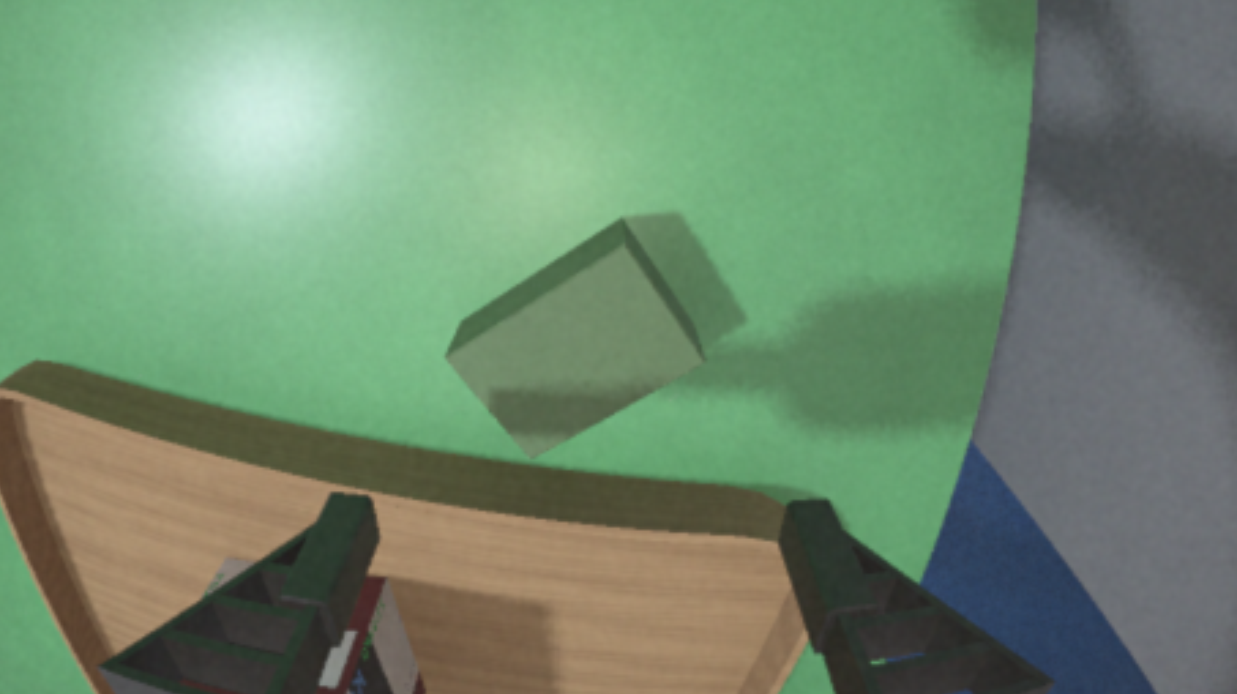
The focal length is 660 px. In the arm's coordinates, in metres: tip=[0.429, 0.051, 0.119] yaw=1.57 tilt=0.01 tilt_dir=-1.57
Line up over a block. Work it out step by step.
Block: at (574, 342)
Spot straight below the gripper: (583, 417)
Offset right in the image: about -0.002 m
Offset up in the image: about 0.018 m
Image right, in the arm's axes = (cos(yaw), sin(yaw)) = (cos(1.57), sin(1.57)) = (0.001, 1.000)
Image up, in the arm's axes = (-sin(yaw), cos(yaw)) = (-1.000, 0.001)
Move = offset right * image right + offset up * image up = -0.002 * (0.001, 1.000) + 0.018 * (-1.000, 0.001) = (-0.018, -0.002) m
Goal = tip + move = (0.429, 0.051) + (-0.018, -0.002) = (0.411, 0.049) m
Length of the move = sqrt((-0.018)^2 + (-0.002)^2) = 0.018 m
Lined up before moving (within 0.02 m)? 0.018 < 0.02, so yes
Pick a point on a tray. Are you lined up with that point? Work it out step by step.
Tray: at (457, 586)
Spot straight below the gripper: (583, 417)
Offset right in the image: about -0.039 m
Offset up in the image: about -0.076 m
Image right, in the arm's axes = (cos(yaw), sin(yaw)) = (cos(1.57), sin(1.57)) = (0.001, 1.000)
Image up, in the arm's axes = (-sin(yaw), cos(yaw)) = (-1.000, 0.001)
Move = offset right * image right + offset up * image up = -0.039 * (0.001, 1.000) + (-0.076) * (-1.000, 0.001) = (0.076, -0.039) m
Goal = tip + move = (0.429, 0.051) + (0.076, -0.039) = (0.505, 0.012) m
Length of the move = sqrt(0.076^2 + (-0.039)^2) = 0.085 m
Lined up (within 0.02 m)? 0.085 >= 0.02, so no
